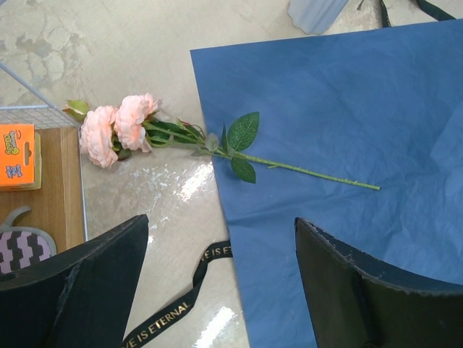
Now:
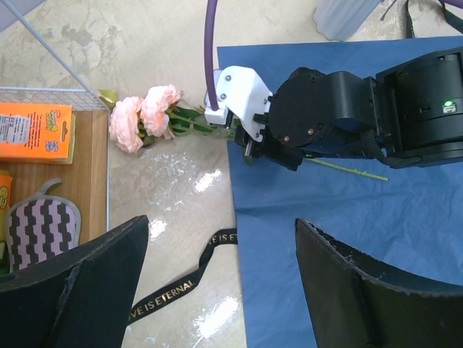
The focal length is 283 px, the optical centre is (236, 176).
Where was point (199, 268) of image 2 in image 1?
[193, 288]
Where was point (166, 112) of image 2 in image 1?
[142, 125]
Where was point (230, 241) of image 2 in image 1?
[224, 254]
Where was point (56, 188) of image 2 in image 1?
[25, 217]
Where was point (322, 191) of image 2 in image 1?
[315, 191]
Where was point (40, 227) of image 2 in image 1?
[8, 264]
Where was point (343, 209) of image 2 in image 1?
[339, 207]
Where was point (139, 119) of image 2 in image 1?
[113, 132]
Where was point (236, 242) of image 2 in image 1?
[230, 255]
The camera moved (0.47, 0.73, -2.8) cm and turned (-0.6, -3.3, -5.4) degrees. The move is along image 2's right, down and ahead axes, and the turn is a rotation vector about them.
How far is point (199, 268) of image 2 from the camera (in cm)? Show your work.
In image 1: (193, 288)
Lens distortion: small
With the camera's turn undone = (193, 288) rotated by (0.6, 3.3, 5.4) degrees = (200, 280)
Parallax in y = 280 - 268 = 12 px
Pixels from centre = 280 - 176 = 104 px
Depth = (focal length * move down - pixels from centre * move ahead) / parallax = (283 * 0.73 - 104 * (-2.8)) / 12 = (206.59 - (-291.2)) / 12 = 497.79 / 12 = 41.5 cm
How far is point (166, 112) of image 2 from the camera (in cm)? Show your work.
In image 1: (142, 125)
Lens distortion: small
With the camera's turn undone = (142, 125) rotated by (0.6, 3.3, 5.4) degrees = (165, 115)
Parallax in y = 115 - 112 = 3 px, too small to triangulate
Depth by eye ~ 39.8 cm
